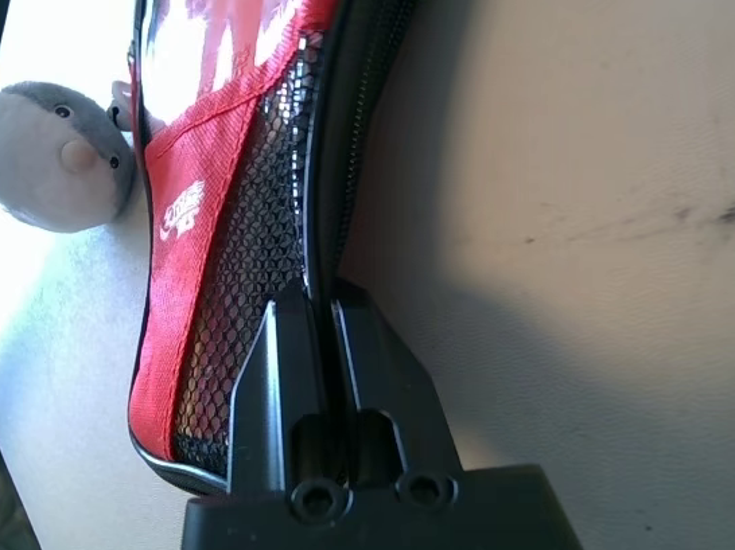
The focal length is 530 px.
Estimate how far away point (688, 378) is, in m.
0.093
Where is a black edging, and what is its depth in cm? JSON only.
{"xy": [331, 213], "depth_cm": 12.3}
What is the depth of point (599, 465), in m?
0.103
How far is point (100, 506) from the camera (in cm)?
25.4
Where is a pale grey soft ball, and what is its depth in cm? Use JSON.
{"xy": [49, 160], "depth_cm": 25.0}
